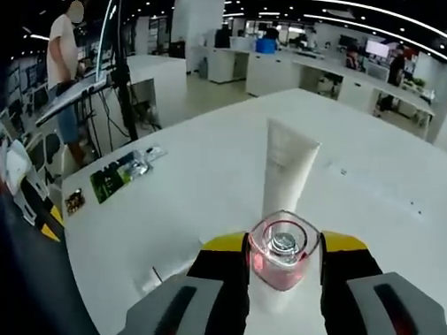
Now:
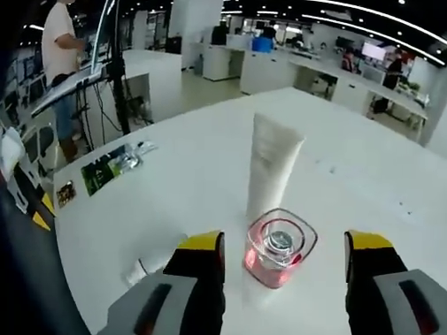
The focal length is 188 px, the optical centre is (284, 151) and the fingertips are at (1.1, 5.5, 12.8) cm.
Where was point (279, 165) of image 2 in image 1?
[293, 170]
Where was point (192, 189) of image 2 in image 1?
[204, 194]
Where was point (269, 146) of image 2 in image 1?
[284, 152]
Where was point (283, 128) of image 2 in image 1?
[298, 134]
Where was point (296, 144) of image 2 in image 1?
[311, 150]
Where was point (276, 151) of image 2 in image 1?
[291, 157]
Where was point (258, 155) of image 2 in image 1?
[273, 161]
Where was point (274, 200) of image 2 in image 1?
[290, 204]
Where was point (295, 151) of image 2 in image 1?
[310, 157]
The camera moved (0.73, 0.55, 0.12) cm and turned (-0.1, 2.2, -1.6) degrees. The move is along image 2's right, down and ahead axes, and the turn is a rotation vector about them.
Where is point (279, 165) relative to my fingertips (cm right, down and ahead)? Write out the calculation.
Match in image 1: (293, 170)
Lens distortion: small
Corrected for the turn = (293, 170) rotated by (0.1, -2.2, 1.6) degrees = (285, 170)
Shift in x = 285 - 279 = 6 px, too small to triangulate
Estimated depth ≈ 19.1 cm
Right of the camera = (x - centre x) * depth / focal length = (279 - 284) * 19.1 / 188 = -0.5 cm
Down from the camera = (y - centre y) * depth / focal length = (165 - 151) * 19.1 / 188 = 1.4 cm
Offset = (right, down, depth) - fingertips = (-0.5, 1.4, 19.1) - (1.1, 5.5, 12.8) = (-1.6, -4.1, 6.3) cm
Is that point where the fingertips would close? no
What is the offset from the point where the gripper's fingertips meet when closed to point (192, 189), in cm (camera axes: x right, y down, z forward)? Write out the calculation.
Match in image 1: (204, 194)
Lens distortion: too large to triangulate
Estimated depth ≈ 31.2 cm
Right of the camera ≈ -17.0 cm
Down from the camera ≈ 7.0 cm
Offset = (right, down, depth) - fingertips = (-17.0, 7.0, 31.2) - (1.1, 5.5, 12.8) = (-18.1, 1.5, 18.4) cm
Is that point where the fingertips would close? no
